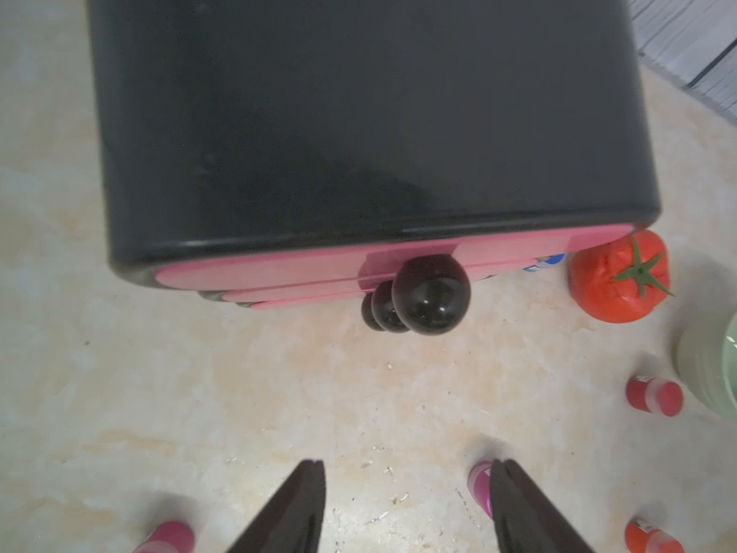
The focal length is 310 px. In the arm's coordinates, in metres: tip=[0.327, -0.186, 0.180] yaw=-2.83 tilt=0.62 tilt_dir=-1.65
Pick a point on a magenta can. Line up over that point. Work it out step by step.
Magenta can: pixel (478, 477)
Going straight down, the gripper lands at: (343, 374)
Error right in the image ≈ 0.113 m
Error up in the image ≈ -0.083 m
Image right, in the arm's axes = (cos(yaw), sin(yaw)) = (cos(-2.83), sin(-2.83)) = (-0.952, -0.307)
Image up, in the arm's axes = (-sin(yaw), cos(yaw)) = (0.307, -0.952)
Move = error right × image right + error up × image up = 0.113 × (-0.952, -0.307) + (-0.083) × (0.307, -0.952) = (-0.133, 0.044) m
Target = tip + move = (0.327, -0.186) + (-0.133, 0.044) = (0.194, -0.142) m
Length of the move = √((-0.133)² + 0.044²) = 0.140 m
Lined up to begin with (within 0.02 m)? 0.140 ≥ 0.02, so no
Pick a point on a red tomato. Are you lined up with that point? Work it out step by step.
Red tomato: pixel (617, 300)
Going straight down, the gripper lands at: (343, 374)
Error right in the image ≈ 0.218 m
Error up in the image ≈ 0.057 m
Image right, in the arm's axes = (cos(yaw), sin(yaw)) = (cos(-2.83), sin(-2.83)) = (-0.952, -0.307)
Image up, in the arm's axes = (-sin(yaw), cos(yaw)) = (0.307, -0.952)
Move = error right × image right + error up × image up = 0.218 × (-0.952, -0.307) + 0.057 × (0.307, -0.952) = (-0.190, -0.121) m
Target = tip + move = (0.327, -0.186) + (-0.190, -0.121) = (0.137, -0.307) m
Length of the move = √((-0.190)² + (-0.121)²) = 0.225 m
Lined up (within 0.02 m)? 0.225 ≥ 0.02, so no
